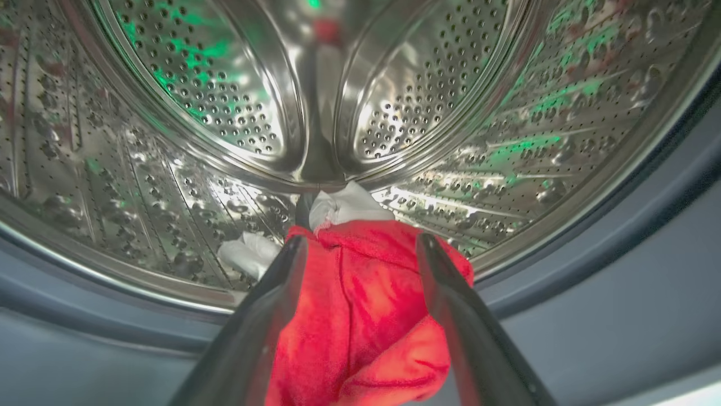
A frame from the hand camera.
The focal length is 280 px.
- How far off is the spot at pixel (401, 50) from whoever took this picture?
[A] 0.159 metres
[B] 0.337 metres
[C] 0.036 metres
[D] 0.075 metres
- [B] 0.337 metres
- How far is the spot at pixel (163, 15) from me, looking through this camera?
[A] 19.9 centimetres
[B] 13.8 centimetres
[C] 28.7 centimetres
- [C] 28.7 centimetres
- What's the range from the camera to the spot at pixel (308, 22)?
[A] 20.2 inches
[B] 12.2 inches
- [B] 12.2 inches
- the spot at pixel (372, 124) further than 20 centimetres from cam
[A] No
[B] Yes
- [B] Yes
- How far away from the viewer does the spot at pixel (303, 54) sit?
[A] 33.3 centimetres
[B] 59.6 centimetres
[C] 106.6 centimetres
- [A] 33.3 centimetres
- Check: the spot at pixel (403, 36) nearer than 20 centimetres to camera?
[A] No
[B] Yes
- [A] No
